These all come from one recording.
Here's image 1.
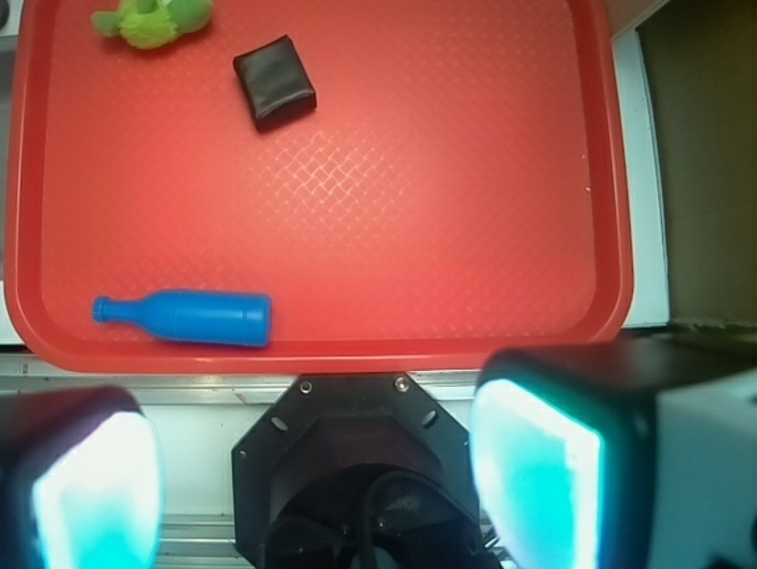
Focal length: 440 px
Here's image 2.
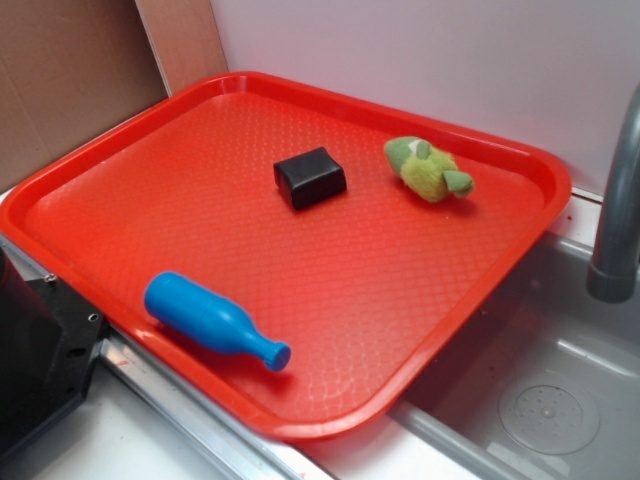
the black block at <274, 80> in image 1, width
around 0.044 m
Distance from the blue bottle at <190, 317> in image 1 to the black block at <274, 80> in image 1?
around 0.166 m
